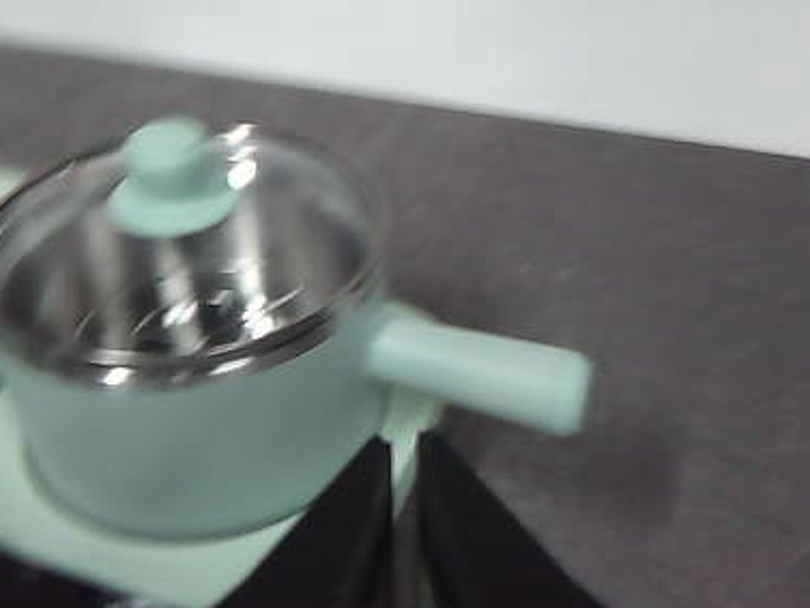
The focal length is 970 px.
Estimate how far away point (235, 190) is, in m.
0.366
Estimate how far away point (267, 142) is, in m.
0.420
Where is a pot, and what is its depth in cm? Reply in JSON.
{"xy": [226, 368], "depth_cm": 32.0}
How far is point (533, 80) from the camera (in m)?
0.749
